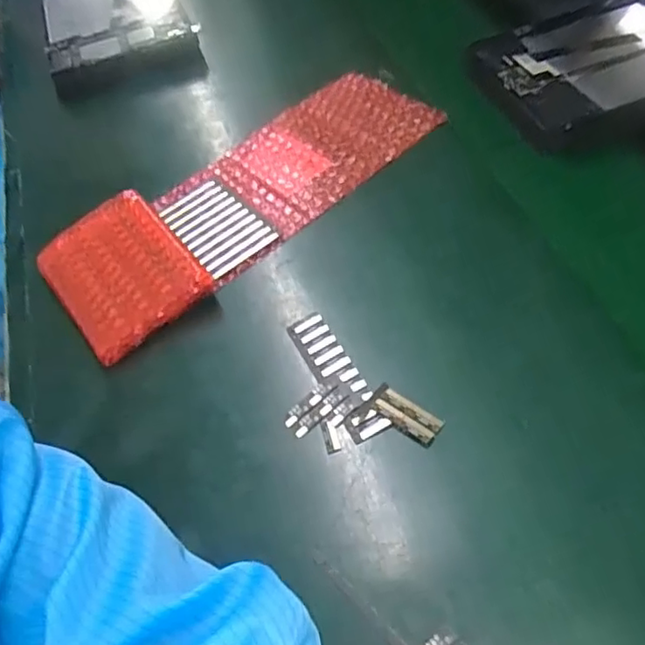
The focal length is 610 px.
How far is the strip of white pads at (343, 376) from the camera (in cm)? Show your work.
Edges: (288, 326), (359, 444)
True size ~ 8.7 cm
Size in the image = sqrt((359 - 288)**2 + (444 - 326)**2) = 138 px
Depth = focal length * true size / size in the image = 610 * 8.7 / 138 = 38.5 cm
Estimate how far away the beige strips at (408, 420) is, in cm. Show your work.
Edges: (376, 391), (440, 431)
True size ~ 4.5 cm
Size in the image = sqrt((440 - 376)**2 + (431 - 391)**2) = 75 px
Depth = focal length * true size / size in the image = 610 * 4.5 / 75 = 36.6 cm
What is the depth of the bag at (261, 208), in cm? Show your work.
Edges: (67, 312), (386, 86)
True size ~ 31.7 cm
Size in the image = sqrt((386 - 67)**2 + (312 - 86)**2) = 391 px
Depth = focal length * true size / size in the image = 610 * 31.7 / 391 = 49.5 cm
